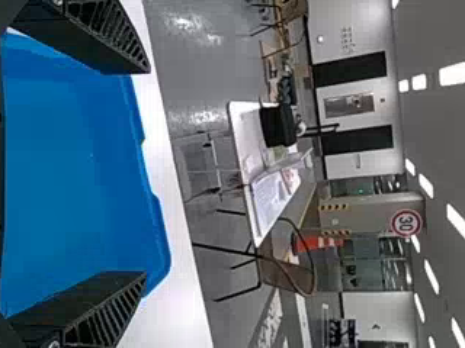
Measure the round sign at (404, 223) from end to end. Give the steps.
True size ≈ 45.0 cm
Edges: (391, 223), (422, 223)
Size in the image = 422 - 391 = 31 px
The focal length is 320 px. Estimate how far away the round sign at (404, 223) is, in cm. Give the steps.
Depth = focal length · true size / size in the image = 320 · 45.0 / 31 = 464.5 cm
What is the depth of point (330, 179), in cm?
985.0
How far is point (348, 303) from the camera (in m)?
9.622
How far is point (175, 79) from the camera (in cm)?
229.3
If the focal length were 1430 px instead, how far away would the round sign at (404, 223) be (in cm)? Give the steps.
Depth = focal length · true size / size in the image = 1430 · 45.0 / 31 = 2075.8 cm
